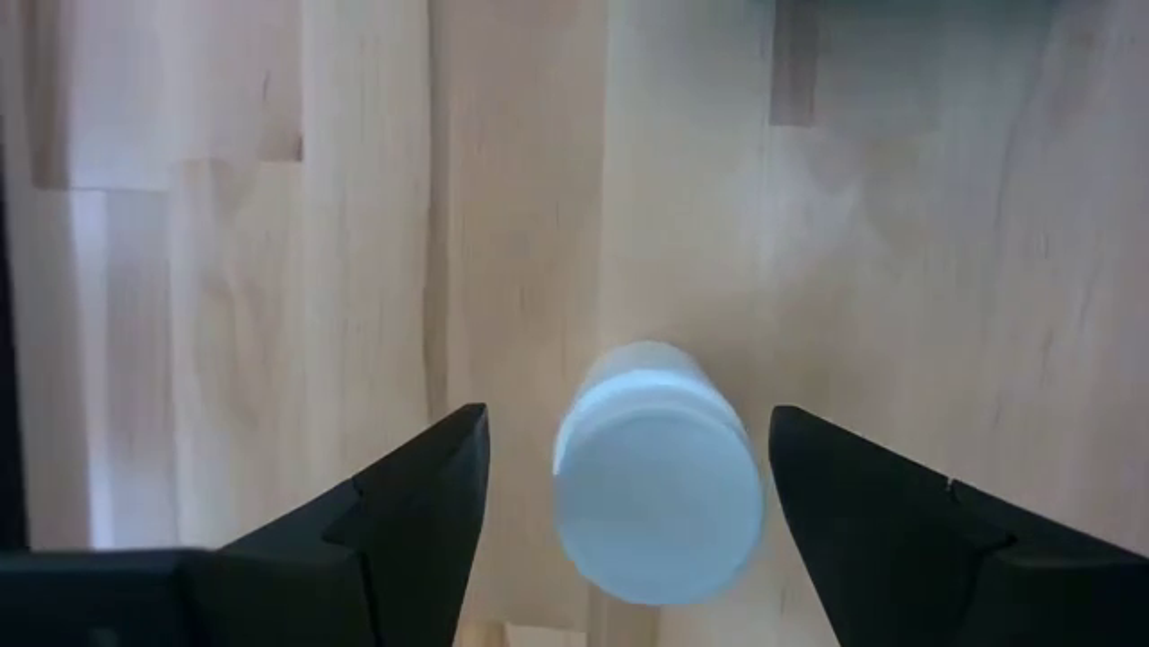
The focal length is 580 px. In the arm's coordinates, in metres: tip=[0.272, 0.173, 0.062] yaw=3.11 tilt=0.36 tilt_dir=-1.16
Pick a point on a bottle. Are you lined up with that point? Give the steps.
Bottle: at (659, 475)
Spot straight below the gripper: (633, 430)
Offset right in the picture: about 0.005 m
Offset up in the picture: about -0.005 m
Picture right, in the arm's axes = (cos(yaw), sin(yaw)) = (cos(3.11), sin(3.11)) = (-1.000, 0.032)
Picture up, in the arm's axes = (-sin(yaw), cos(yaw)) = (-0.032, -1.000)
Move = offset right * picture right + offset up * picture up = 0.005 * (-1.000, 0.032) + (-0.005) * (-0.032, -1.000) = (-0.005, 0.005) m
Goal = tip + move = (0.272, 0.173) + (-0.005, 0.005) = (0.267, 0.178) m
Distance to move = sqrt((-0.005)^2 + 0.005^2) = 0.007 m
Lined up (within 0.02 m)? 0.007 < 0.02, so yes
